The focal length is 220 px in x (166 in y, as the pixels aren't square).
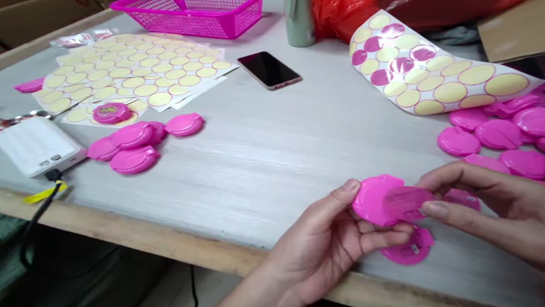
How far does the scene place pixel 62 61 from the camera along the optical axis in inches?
21.48

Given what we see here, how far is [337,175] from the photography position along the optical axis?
0.992ft

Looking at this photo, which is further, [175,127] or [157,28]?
[157,28]

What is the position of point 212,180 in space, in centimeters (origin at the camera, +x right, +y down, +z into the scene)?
(-7.7, 4.5, 32.6)

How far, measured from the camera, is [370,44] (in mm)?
374

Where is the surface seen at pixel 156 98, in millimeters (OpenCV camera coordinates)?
(-211, -137, 428)

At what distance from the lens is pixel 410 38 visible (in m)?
0.330

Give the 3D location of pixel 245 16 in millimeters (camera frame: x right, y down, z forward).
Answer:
(-72, -462, 513)

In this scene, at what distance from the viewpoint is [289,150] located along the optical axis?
333mm

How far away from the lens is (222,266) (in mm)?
254

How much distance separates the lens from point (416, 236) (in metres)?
0.234

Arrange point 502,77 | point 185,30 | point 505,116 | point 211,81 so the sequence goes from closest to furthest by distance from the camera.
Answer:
point 502,77
point 505,116
point 211,81
point 185,30

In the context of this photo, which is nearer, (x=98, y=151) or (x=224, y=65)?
(x=98, y=151)

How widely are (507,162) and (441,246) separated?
16.9cm

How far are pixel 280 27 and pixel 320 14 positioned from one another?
0.212 m

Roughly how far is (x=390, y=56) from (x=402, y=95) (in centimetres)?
11.0

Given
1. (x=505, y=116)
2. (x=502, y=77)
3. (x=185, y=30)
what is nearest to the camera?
(x=502, y=77)

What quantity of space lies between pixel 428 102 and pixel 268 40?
0.432 meters

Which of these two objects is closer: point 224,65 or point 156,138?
point 156,138

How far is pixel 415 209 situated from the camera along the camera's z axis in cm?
17.4

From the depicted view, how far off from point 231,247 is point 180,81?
15.42 inches

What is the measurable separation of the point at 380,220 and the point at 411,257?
8.5 cm

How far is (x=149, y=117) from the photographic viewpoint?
1.359ft
